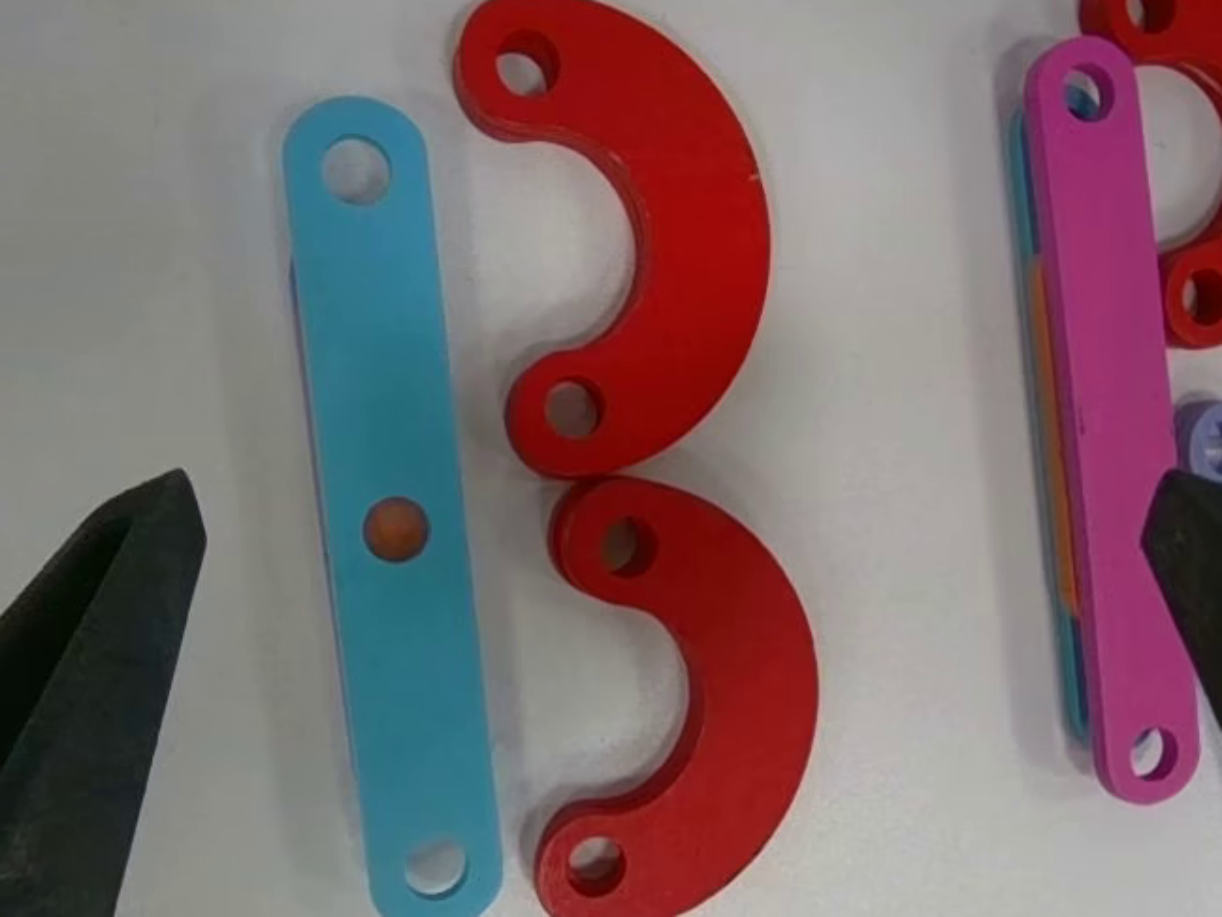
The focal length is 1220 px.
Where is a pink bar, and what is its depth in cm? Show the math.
Location: (1081, 149)
Opposite edges: (1076, 40), (1155, 800)
Span in the image = √((1155 − 1076)² + (800 − 40)²) = 764 px
Physical span ≈ 13.0 cm
Distance = focal length × physical span / span in the image = 1220 × 13.0 / 764 = 20.8 cm
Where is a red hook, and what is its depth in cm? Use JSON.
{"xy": [629, 106], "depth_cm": 18.3}
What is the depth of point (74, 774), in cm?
8.8
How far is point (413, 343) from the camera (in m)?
0.173
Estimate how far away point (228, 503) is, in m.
0.179
